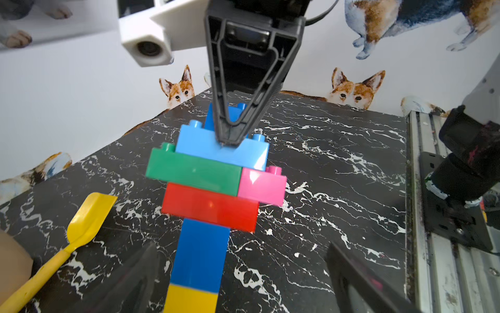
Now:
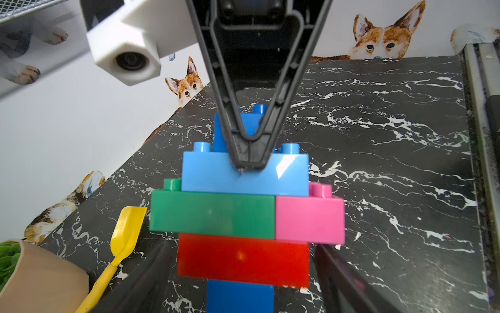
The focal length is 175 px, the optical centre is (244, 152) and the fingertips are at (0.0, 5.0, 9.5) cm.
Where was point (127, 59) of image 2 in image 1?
[146, 46]
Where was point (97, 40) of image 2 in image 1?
[126, 26]
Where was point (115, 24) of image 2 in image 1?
[143, 18]
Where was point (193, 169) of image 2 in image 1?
[187, 138]
